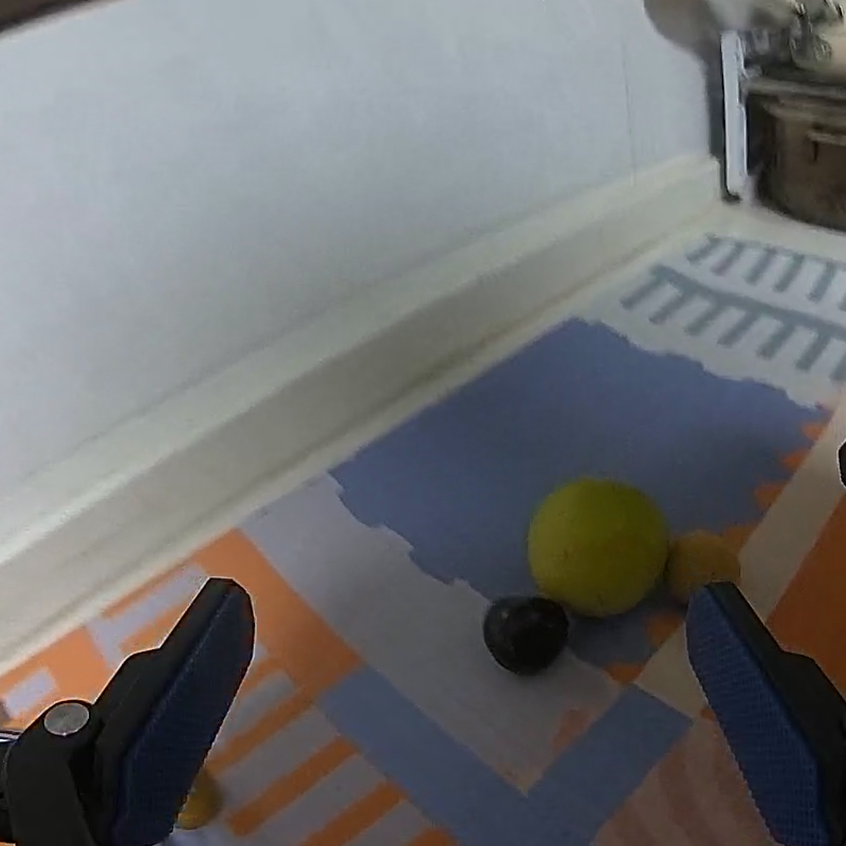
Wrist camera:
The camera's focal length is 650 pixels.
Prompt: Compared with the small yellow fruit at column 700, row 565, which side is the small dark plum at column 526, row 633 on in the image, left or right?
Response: Left

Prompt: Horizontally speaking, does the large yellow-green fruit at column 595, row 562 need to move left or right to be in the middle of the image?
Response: Left

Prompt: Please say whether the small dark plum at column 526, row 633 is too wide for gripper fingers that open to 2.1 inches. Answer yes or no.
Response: No

